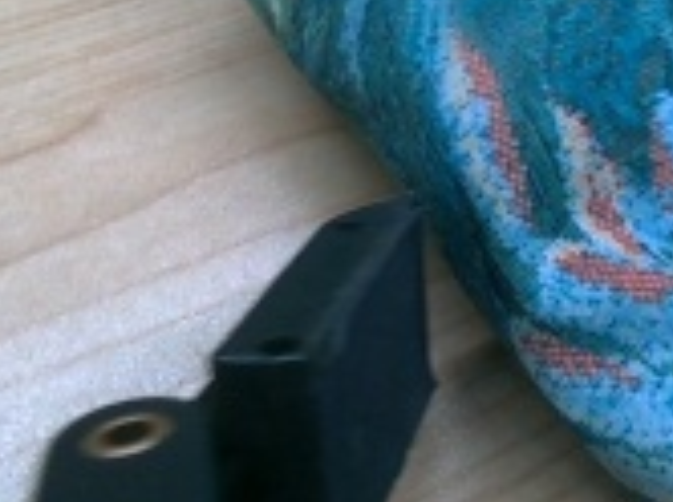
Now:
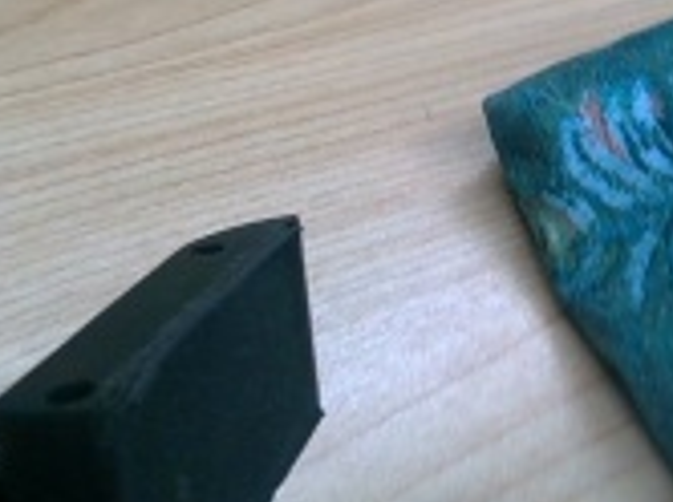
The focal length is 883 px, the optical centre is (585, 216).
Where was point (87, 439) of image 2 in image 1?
on the gripper
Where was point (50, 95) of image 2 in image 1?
out of view
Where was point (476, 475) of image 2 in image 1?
out of view
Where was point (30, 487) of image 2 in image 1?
on the gripper
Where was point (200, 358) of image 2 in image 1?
on the gripper
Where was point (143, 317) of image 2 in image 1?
on the gripper
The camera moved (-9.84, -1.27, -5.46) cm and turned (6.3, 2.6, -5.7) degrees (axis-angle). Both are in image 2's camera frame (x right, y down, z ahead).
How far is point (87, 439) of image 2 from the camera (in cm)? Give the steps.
In image 1: it moves with the camera, so can't triangulate
Estimated depth ≈ 6.0 cm
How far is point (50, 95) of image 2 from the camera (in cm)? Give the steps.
In image 1: out of view, so can't triangulate
Estimated depth ≈ 15.0 cm
